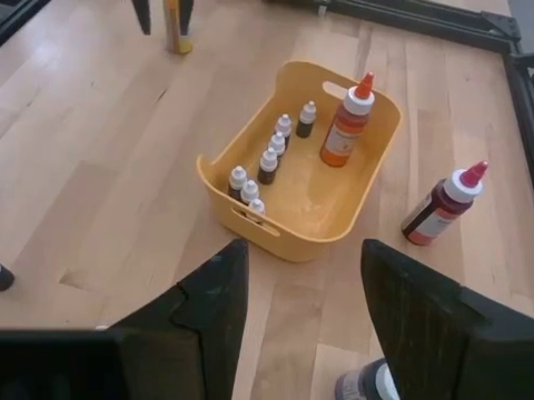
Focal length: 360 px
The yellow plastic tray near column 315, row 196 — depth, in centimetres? 40 cm
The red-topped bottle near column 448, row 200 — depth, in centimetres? 32 cm
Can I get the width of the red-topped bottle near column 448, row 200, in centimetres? 3 cm
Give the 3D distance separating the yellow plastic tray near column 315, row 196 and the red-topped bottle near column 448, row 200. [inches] 5 in
